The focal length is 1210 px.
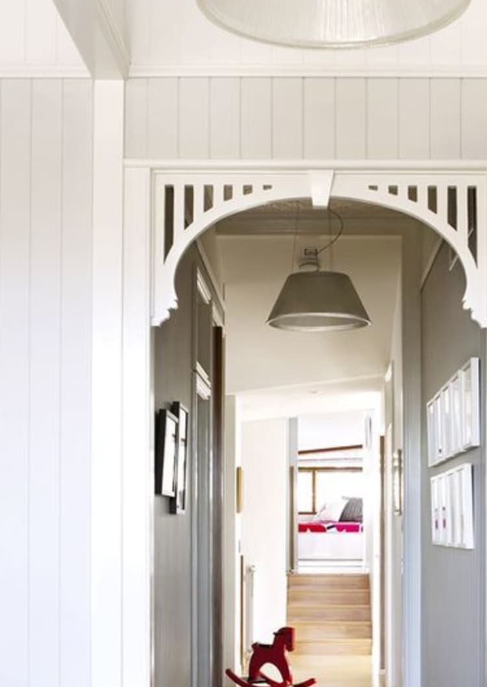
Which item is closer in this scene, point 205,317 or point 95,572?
point 95,572

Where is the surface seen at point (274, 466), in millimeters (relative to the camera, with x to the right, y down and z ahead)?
(320, 1255, 12303)

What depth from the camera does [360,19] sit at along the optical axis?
2482 millimetres

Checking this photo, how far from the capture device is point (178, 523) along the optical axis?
5.30 m

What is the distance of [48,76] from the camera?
3.95 meters

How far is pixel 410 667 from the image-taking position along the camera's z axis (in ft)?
23.1

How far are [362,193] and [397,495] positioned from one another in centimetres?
430

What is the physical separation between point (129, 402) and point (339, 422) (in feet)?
50.9

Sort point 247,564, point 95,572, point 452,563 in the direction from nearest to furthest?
point 95,572 < point 452,563 < point 247,564

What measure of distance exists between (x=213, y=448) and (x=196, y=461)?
1082 millimetres

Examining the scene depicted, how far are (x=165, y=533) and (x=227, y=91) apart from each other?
1.80 meters

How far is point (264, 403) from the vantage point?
10377 mm

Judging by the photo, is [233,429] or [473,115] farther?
[233,429]

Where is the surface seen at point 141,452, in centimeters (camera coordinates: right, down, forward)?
(-32, 34, 382)

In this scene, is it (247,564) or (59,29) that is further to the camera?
(247,564)

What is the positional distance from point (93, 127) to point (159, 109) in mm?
221

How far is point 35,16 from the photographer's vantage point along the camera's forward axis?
398 cm

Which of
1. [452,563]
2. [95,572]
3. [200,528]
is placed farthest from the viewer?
[200,528]

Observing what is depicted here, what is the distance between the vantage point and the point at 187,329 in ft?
18.9

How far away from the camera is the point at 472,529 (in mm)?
4560

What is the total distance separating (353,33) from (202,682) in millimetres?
4667

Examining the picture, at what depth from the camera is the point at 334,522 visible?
777 inches

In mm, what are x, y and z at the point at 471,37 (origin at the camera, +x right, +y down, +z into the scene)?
(735, -979, 3998)
